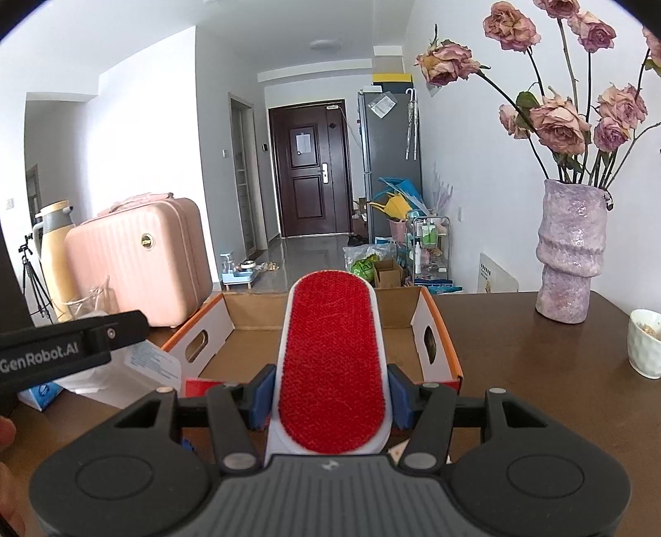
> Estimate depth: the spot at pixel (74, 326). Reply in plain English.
The spot at pixel (74, 326) sits 8 cm from the camera.
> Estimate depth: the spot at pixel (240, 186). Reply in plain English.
The spot at pixel (240, 186) sits 344 cm from the camera.
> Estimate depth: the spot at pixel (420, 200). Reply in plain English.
The spot at pixel (420, 200) sits 226 cm from the camera.
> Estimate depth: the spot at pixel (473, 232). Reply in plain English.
The spot at pixel (473, 232) sits 147 cm from the camera.
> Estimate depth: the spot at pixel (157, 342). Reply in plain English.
The spot at pixel (157, 342) sits 49 cm from the camera.
